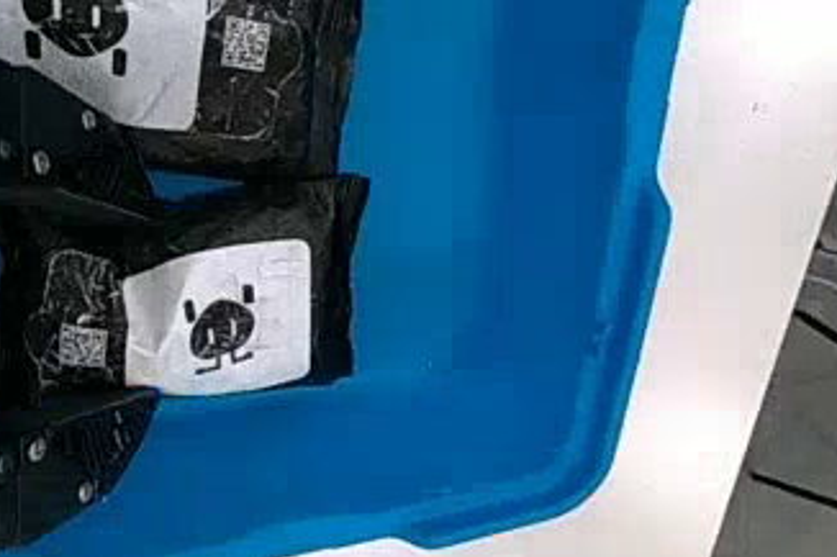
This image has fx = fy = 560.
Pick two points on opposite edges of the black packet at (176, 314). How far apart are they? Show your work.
Real size ≈ 5.8 cm
Endpoints: (171, 204), (181, 394)
Size in pixels = √((181 − 171)² + (394 − 204)²) = 190 px
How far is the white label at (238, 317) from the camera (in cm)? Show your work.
Real size ≈ 5.6 cm
Endpoints: (130, 321), (309, 316)
Size in pixels = √((309 − 130)² + (321 − 316)²) = 179 px
Depth = focal length × real size ÷ size in pixels = 560 × 5.6 ÷ 179 = 17.5 cm
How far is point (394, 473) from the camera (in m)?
0.21
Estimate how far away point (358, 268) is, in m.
0.23
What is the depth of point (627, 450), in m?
0.32
